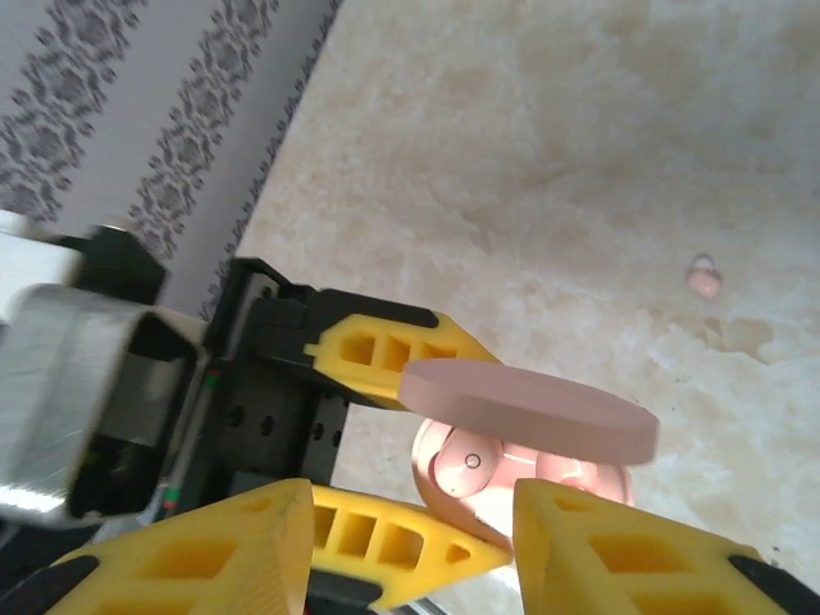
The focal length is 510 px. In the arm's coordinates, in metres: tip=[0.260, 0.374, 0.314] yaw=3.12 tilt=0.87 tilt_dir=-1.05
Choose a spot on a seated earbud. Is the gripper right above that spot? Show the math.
Seated earbud: at (464, 470)
Where the gripper would land: (500, 487)
Gap right in the picture ≈ -0.008 m
Gap up in the picture ≈ 0.005 m
Picture right, in the arm's axes = (cos(yaw), sin(yaw)) = (cos(3.12), sin(3.12)) = (-1.000, 0.022)
Picture up, in the arm's axes = (-sin(yaw), cos(yaw)) = (-0.022, -1.000)
Move = gap right · picture right + gap up · picture up = -0.008 · (-1.000, 0.022) + 0.005 · (-0.022, -1.000) = (0.008, -0.005) m
New position = tip + move = (0.260, 0.374) + (0.008, -0.005) = (0.268, 0.369) m
Distance to move = √(0.008² + (-0.005)²) = 0.009 m
Lined up (within 0.02 m)? 0.009 < 0.02, so yes
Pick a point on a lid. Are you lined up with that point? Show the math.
Lid: at (525, 408)
Where the gripper would land: (500, 487)
Gap right in the picture ≈ 0.018 m
Gap up in the picture ≈ 0.017 m
Picture right, in the arm's axes = (cos(yaw), sin(yaw)) = (cos(3.12), sin(3.12)) = (-1.000, 0.022)
Picture up, in the arm's axes = (-sin(yaw), cos(yaw)) = (-0.022, -1.000)
Move = gap right · picture right + gap up · picture up = 0.018 · (-1.000, 0.022) + 0.017 · (-0.022, -1.000) = (-0.018, -0.017) m
New position = tip + move = (0.260, 0.374) + (-0.018, -0.017) = (0.242, 0.357) m
Distance to move = √((-0.018)² + (-0.017)²) = 0.025 m
Lined up (within 0.02 m)? 0.025 ≥ 0.02, so no
